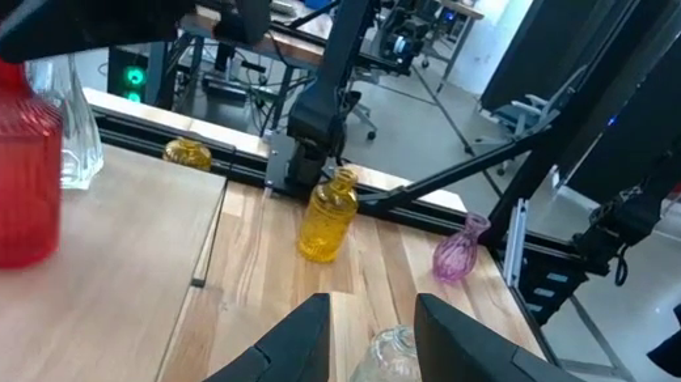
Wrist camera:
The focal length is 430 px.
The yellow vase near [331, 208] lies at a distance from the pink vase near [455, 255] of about 21.5 centimeters.
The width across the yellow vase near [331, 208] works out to 5.8 centimeters.
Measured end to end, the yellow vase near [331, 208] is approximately 13.1 centimeters.
